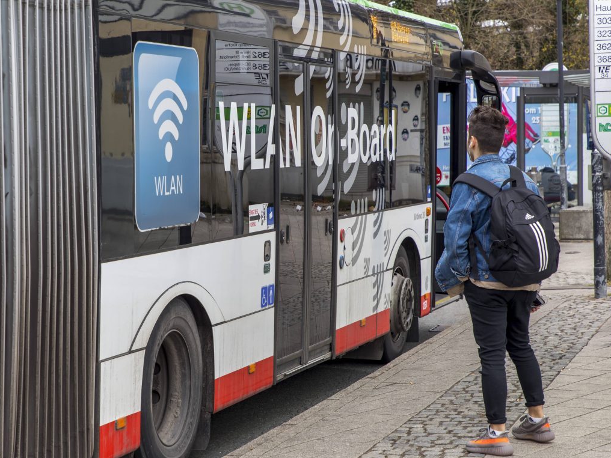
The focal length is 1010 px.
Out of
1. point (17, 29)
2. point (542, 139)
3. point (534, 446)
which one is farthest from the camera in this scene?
point (542, 139)

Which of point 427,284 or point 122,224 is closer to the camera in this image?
point 122,224

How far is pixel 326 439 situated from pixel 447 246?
4.54 feet

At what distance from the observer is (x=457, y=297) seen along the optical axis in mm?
11910

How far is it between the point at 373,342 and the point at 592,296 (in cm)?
436

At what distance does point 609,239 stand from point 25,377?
31.4ft

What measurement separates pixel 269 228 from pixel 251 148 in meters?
0.55

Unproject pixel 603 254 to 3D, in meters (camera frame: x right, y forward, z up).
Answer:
(3.39, 11.58, -0.29)

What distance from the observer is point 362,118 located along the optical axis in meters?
8.03

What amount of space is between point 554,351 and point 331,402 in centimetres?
252

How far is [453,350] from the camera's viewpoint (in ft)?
28.7

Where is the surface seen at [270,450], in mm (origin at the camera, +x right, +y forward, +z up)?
(-193, 5630, -1234)

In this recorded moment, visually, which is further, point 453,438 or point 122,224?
point 453,438

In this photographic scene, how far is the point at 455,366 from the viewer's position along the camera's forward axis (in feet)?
26.3

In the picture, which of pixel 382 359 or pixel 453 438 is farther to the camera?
pixel 382 359

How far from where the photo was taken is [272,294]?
6.52m

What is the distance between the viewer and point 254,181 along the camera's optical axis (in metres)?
6.15

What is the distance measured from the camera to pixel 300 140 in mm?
6883

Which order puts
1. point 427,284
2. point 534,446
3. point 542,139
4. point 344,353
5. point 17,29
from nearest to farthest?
point 17,29 < point 534,446 < point 344,353 < point 427,284 < point 542,139

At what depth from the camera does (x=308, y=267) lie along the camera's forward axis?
6.99m

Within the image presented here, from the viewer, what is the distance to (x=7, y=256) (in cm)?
405

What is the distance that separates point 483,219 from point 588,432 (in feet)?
4.70

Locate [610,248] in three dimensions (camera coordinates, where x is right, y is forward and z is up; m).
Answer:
(3.75, 12.50, -0.24)
